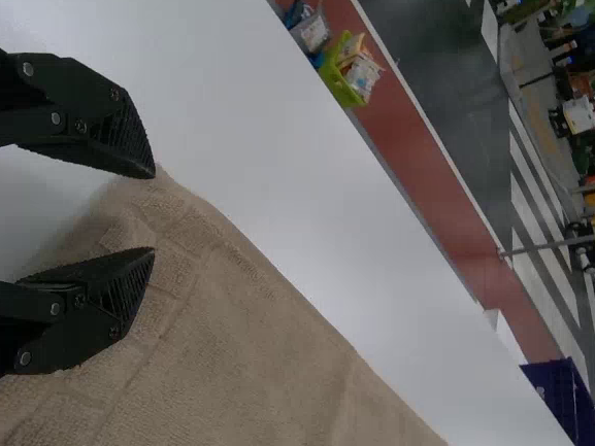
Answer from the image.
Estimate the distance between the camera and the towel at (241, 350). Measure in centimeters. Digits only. 25.3
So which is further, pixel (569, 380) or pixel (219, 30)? pixel (569, 380)
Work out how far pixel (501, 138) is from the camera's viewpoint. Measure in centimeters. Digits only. 471.9
